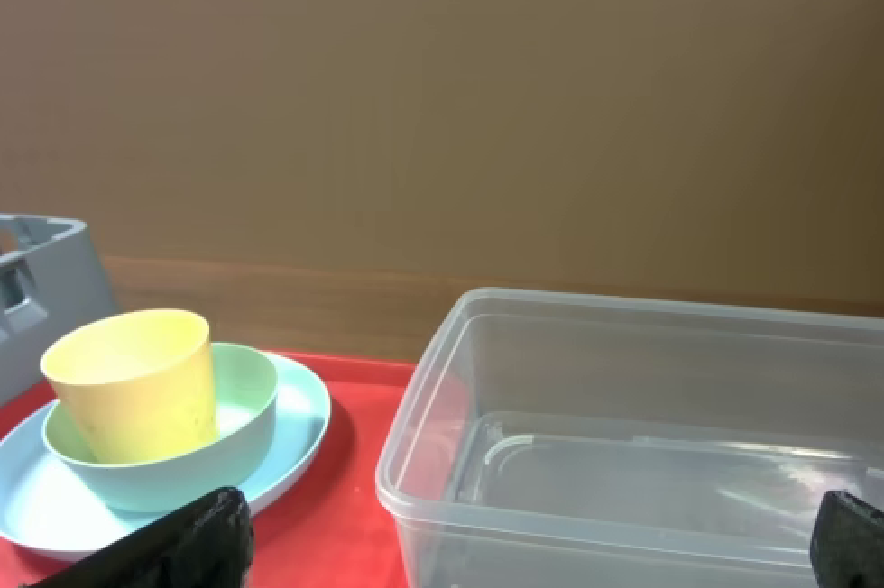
Query: Compute the lateral displacement of the bowl at (150, 486) from the center of the fingertips.
Result: 19.0 centimetres to the left
Query: how far left or right do the fingers have to go to be in line with the light blue plate at (38, 505)
Result: 26.7 centimetres to the left
Query: Check the distance from my fingertips to the red tray at (327, 558).
Result: 24.8 centimetres
Query: Tell me whether the cup at (159, 406) is left or right of the end effector.
Result: left
